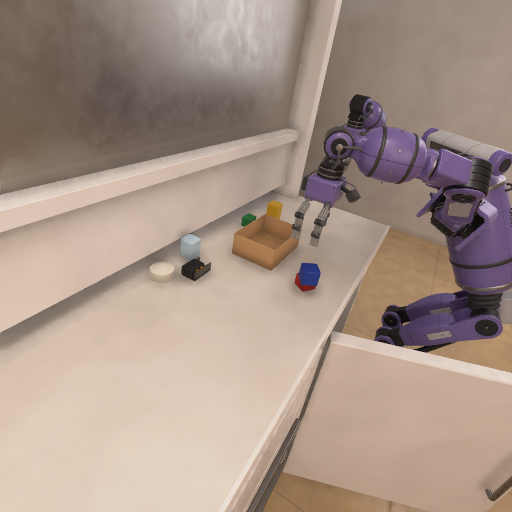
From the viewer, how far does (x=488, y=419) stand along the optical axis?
1014mm

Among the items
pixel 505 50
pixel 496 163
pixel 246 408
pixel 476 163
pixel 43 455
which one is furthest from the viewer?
pixel 505 50

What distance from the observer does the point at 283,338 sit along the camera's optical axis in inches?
33.61

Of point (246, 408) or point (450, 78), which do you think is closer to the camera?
point (246, 408)

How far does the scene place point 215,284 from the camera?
1002 millimetres

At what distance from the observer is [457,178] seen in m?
0.781

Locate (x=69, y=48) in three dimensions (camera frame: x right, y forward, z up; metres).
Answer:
(-0.342, 0.616, 0.381)

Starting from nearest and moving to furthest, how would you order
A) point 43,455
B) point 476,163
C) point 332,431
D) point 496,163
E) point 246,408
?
point 43,455, point 246,408, point 476,163, point 496,163, point 332,431

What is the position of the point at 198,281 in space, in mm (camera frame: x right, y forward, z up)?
(-172, 1002, -76)

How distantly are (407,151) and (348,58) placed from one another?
329.4cm

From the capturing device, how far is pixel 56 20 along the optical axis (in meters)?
0.581

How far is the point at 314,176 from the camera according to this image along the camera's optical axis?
0.835 m

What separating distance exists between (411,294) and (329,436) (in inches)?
75.89

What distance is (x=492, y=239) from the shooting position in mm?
1203

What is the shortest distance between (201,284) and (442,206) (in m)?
0.813

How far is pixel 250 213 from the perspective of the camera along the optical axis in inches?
57.74

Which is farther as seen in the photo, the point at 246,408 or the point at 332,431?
the point at 332,431

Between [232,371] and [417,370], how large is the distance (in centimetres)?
56.8

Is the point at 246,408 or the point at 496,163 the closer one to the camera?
the point at 246,408

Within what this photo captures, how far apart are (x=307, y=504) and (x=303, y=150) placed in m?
1.516

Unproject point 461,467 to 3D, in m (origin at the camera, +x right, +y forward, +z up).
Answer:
(0.703, 1.148, -0.723)

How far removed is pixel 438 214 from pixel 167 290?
34.81 inches

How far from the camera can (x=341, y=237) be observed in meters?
1.398
